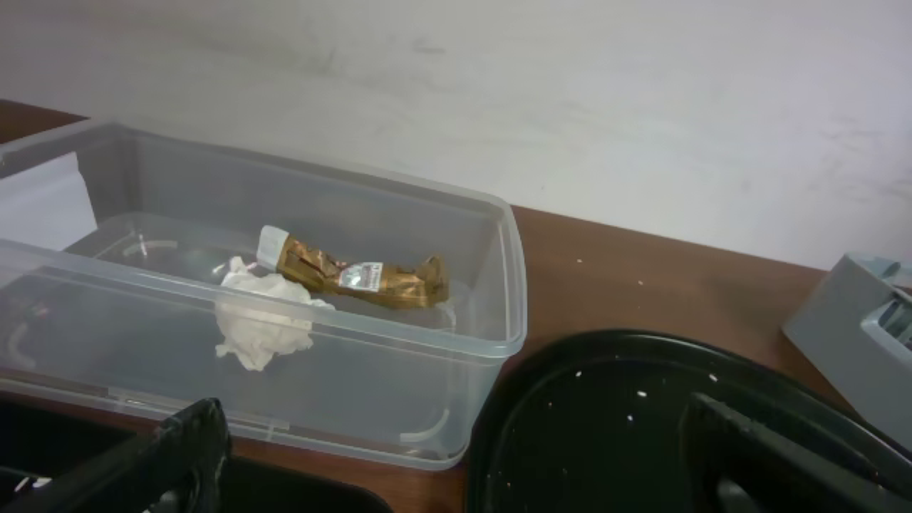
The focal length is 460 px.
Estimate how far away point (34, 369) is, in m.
0.265
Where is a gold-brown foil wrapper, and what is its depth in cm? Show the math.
Position in the image: (409, 287)
Endpoints: (276, 264), (448, 286)
Size in pixels = sqrt((448 - 276)**2 + (286 - 264)**2) = 173 px
Real size ~ 13.7 cm
Depth = focal length * real size / size in pixels = 460 * 13.7 / 173 = 36.4 cm
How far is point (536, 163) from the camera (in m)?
0.606
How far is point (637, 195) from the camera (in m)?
0.628
